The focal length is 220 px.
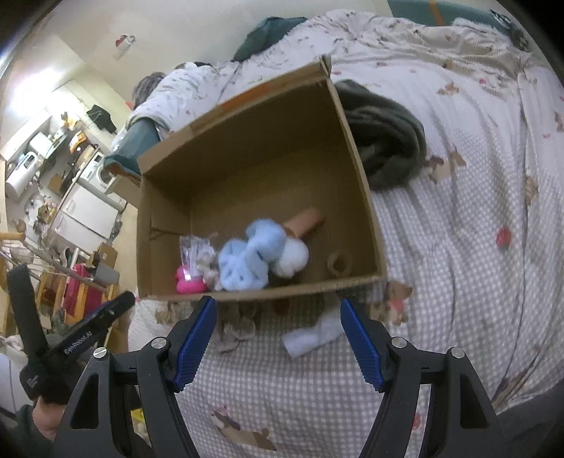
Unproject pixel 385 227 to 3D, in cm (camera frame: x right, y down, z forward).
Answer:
(11.8, -1.9, 22.1)

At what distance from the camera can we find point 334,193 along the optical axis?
9.64 inches

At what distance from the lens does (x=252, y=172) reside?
0.300 meters

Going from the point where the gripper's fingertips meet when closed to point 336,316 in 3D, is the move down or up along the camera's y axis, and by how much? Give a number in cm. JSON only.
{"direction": "down", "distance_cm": 2.7}

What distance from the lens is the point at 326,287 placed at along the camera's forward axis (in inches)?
5.68

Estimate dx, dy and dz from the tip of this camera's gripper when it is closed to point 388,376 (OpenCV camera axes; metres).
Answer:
(0.037, 0.011, -0.069)

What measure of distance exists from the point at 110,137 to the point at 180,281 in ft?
11.242

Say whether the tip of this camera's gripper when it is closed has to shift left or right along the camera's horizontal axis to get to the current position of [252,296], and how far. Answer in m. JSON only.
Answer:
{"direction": "left", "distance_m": 0.023}

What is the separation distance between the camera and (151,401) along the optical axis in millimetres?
44

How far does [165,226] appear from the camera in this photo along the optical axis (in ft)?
0.973

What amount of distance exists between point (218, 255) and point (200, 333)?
18.8 centimetres

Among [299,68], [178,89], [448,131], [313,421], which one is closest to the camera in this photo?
[313,421]

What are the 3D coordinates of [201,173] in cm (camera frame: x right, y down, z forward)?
(-11.8, -10.6, 29.9)

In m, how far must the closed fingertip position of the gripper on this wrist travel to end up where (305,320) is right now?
0.102

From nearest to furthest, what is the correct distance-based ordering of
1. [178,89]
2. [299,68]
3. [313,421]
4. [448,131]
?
1. [313,421]
2. [448,131]
3. [299,68]
4. [178,89]

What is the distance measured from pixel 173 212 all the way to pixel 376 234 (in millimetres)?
300

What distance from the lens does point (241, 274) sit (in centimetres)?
21.0

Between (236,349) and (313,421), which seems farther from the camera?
(236,349)

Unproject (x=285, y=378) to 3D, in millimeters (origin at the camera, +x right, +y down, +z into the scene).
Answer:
(5, 130, 182)

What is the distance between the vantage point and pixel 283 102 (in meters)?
0.184

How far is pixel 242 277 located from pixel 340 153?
18.7 cm

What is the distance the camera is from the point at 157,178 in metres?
0.280

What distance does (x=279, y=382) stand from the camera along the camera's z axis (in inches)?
7.17

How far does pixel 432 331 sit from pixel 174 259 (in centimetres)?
33.7

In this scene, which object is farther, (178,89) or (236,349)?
(178,89)

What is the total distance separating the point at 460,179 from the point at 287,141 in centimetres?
22.6

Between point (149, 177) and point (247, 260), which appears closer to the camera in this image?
point (247, 260)
